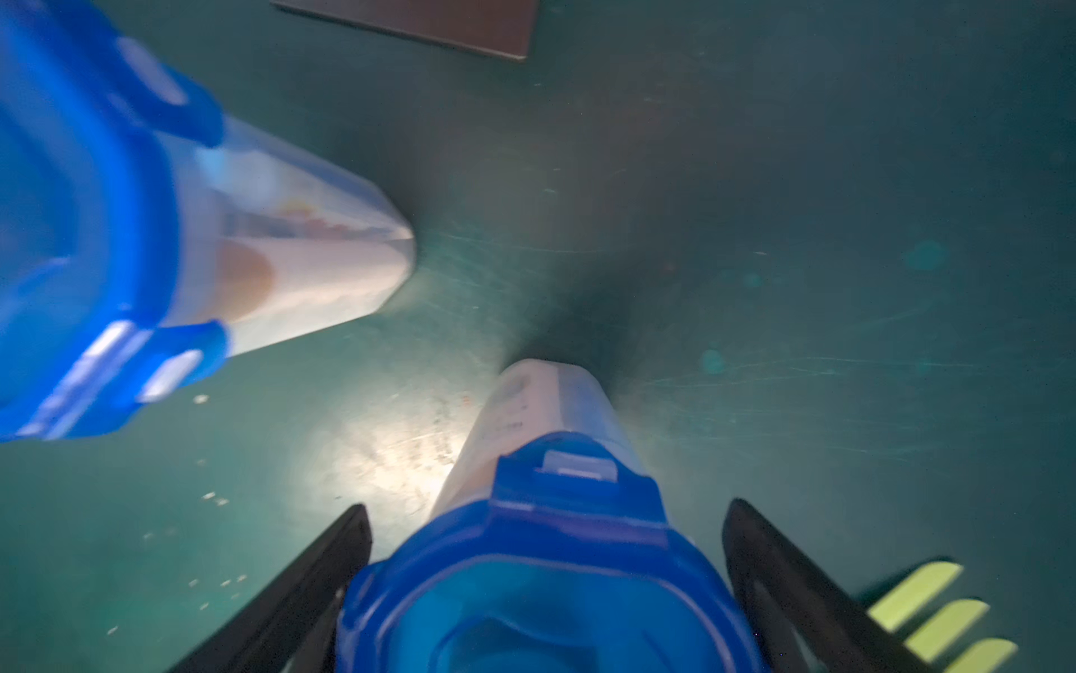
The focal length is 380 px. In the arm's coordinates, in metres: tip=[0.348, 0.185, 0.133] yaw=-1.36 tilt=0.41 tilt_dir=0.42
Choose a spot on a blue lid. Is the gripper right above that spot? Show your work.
Blue lid: at (110, 288)
Where the gripper would land: (560, 394)
Error right in the picture ≈ -0.083 m
Error up in the picture ≈ 0.057 m
Picture right, in the arm's axes = (cos(yaw), sin(yaw)) = (cos(-1.36), sin(-1.36)) = (0.209, -0.978)
Picture up, in the arm's axes = (-sin(yaw), cos(yaw)) = (0.978, 0.209)
Move = error right × picture right + error up × picture up = -0.083 × (0.209, -0.978) + 0.057 × (0.978, 0.209) = (0.038, 0.093) m
Target = tip + move = (0.348, 0.185) + (0.038, 0.093) = (0.386, 0.278) m
Distance to move = √(0.038² + 0.093²) = 0.100 m
Lined up (within 0.02 m)? 0.100 ≥ 0.02, so no
